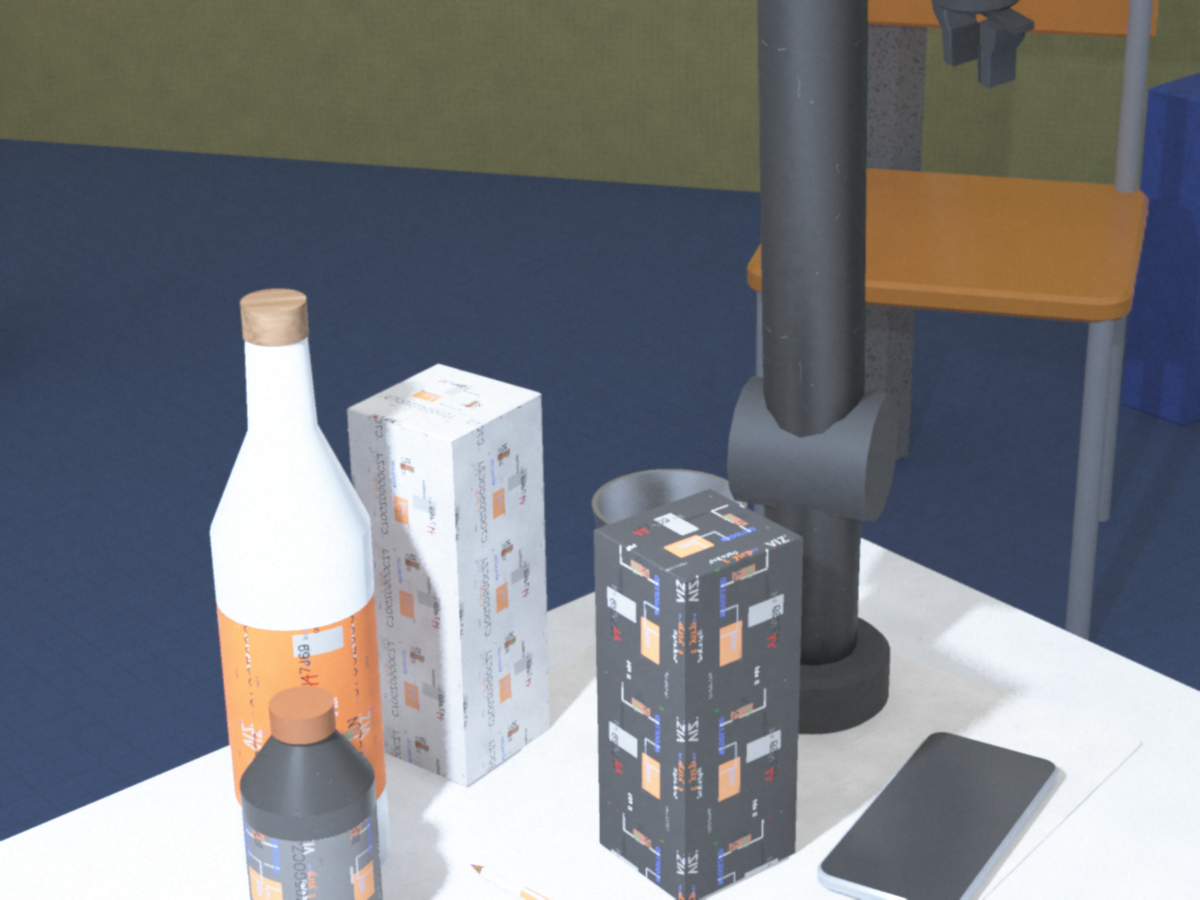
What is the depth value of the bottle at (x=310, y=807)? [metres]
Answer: 1.07 m
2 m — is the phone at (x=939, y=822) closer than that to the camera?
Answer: Yes
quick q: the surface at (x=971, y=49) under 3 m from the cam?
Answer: Yes
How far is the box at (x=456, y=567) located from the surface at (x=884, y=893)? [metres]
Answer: 0.27 m
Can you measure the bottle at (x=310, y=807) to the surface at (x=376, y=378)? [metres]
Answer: 2.59 m
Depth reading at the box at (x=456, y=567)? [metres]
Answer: 1.20 m
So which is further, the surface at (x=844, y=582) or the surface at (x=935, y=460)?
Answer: The surface at (x=935, y=460)
